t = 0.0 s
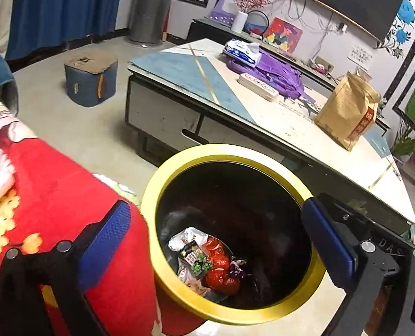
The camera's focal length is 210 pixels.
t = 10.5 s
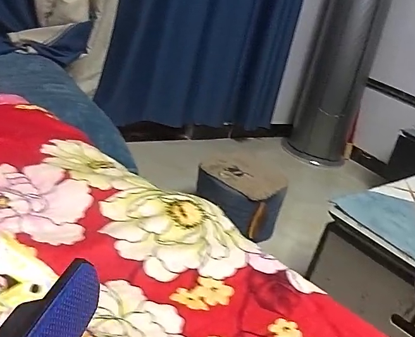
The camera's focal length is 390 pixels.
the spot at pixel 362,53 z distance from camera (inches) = 84
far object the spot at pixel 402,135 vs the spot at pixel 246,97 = spot at pixel 246,97
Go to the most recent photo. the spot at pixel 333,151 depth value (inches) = 95
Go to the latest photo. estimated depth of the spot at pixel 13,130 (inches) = 19
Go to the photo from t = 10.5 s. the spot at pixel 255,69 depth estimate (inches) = 86
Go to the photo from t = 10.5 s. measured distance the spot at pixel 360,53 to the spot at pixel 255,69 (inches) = 26
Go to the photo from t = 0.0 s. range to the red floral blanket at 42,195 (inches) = 5
